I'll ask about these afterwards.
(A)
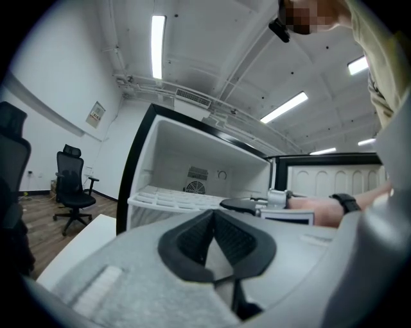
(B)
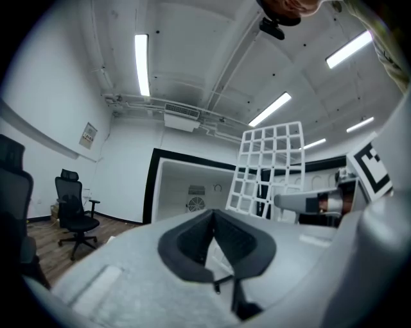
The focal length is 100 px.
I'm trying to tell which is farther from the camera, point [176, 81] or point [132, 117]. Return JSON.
{"answer": "point [132, 117]"}
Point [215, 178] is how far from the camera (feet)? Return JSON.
{"answer_ft": 1.6}
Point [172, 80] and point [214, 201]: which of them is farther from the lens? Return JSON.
{"answer": "point [172, 80]"}
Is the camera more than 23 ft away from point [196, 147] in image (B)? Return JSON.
{"answer": false}
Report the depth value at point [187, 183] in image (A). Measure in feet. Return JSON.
{"answer_ft": 1.3}
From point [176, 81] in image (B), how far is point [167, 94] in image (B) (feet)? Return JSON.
{"answer_ft": 1.7}
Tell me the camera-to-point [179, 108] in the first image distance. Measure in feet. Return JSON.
{"answer_ft": 7.9}
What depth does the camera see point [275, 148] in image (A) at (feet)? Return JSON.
{"answer_ft": 10.7}
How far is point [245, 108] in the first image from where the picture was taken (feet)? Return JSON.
{"answer_ft": 9.1}
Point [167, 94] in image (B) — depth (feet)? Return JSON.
{"answer_ft": 7.2}
